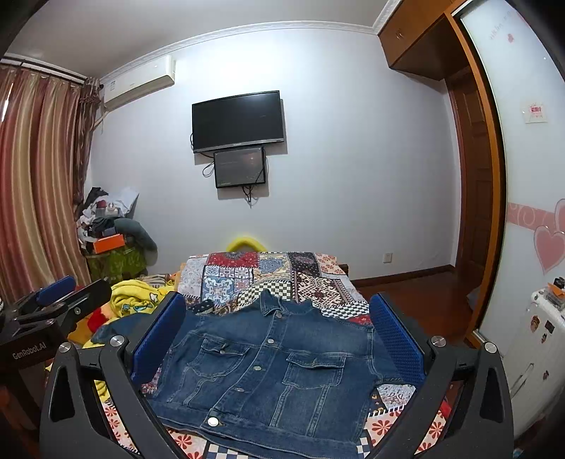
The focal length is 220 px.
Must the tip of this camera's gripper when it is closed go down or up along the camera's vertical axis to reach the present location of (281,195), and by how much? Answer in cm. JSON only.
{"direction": "up", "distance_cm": 33.8}

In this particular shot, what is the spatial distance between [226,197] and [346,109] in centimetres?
123.1

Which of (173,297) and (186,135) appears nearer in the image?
(173,297)

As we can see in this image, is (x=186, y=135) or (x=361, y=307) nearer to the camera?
(x=361, y=307)

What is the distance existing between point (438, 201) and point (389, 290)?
986mm

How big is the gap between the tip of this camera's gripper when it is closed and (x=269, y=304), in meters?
0.533

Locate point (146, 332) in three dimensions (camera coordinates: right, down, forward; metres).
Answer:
(-0.054, 0.041, 0.072)

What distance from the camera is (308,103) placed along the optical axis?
150.6 cm

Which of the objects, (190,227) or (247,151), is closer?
(247,151)

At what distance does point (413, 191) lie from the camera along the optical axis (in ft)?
5.407

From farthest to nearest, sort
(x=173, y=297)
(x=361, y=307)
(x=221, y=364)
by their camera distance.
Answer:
(x=361, y=307) > (x=221, y=364) > (x=173, y=297)

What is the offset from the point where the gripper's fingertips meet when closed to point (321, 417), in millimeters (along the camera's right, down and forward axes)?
(71, 253, 116)

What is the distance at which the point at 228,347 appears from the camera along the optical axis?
487mm

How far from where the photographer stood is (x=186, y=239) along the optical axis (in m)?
1.769

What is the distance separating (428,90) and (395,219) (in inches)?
55.75

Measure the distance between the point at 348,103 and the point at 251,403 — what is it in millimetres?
1929

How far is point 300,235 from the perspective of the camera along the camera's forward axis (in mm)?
1757

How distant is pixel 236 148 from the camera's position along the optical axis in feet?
5.075

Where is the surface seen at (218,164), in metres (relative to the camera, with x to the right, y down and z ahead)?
(-0.438, -0.530, 1.554)

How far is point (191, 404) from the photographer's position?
271mm

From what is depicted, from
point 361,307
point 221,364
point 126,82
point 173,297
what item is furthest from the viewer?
point 126,82

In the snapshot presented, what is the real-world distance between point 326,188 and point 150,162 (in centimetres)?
153.7

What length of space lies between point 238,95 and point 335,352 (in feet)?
5.721

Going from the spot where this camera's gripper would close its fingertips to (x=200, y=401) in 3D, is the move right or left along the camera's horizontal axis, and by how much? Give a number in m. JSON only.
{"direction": "left", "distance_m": 0.132}

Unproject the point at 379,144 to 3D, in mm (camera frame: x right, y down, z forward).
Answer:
(864, -750, 1566)

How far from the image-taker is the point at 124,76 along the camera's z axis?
50.25 inches

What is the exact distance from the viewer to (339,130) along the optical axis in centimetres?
155.3
